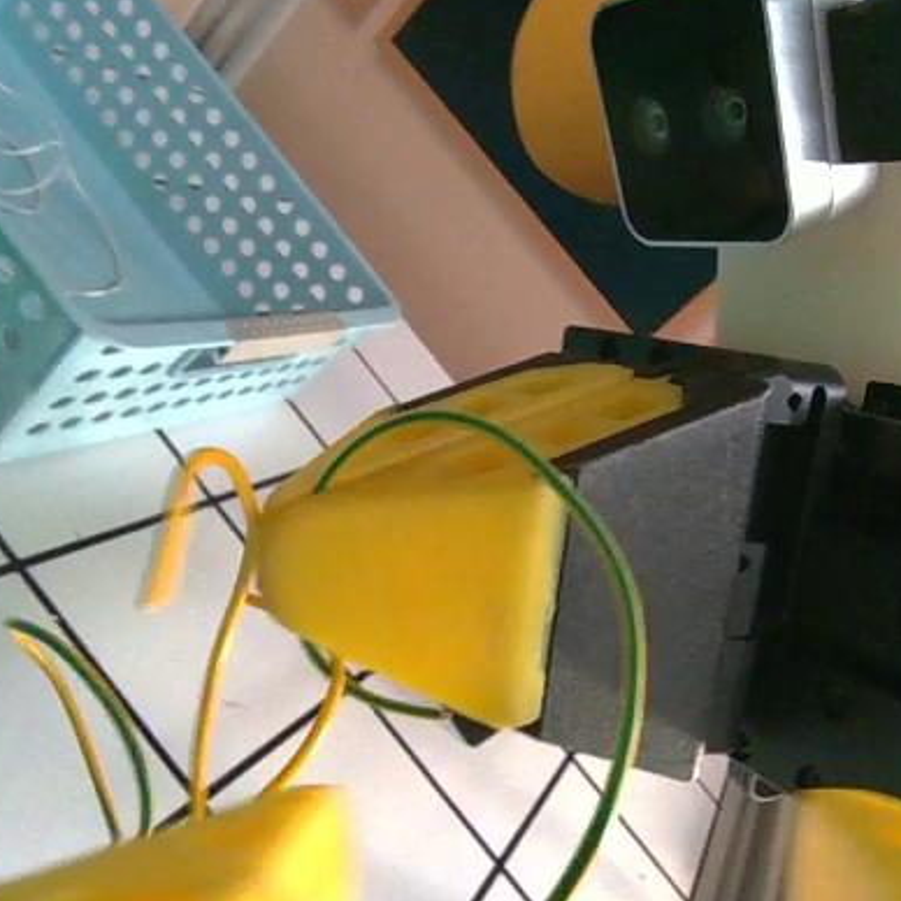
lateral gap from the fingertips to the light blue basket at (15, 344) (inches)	left by 6.9
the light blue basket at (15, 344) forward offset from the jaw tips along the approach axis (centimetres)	21.3
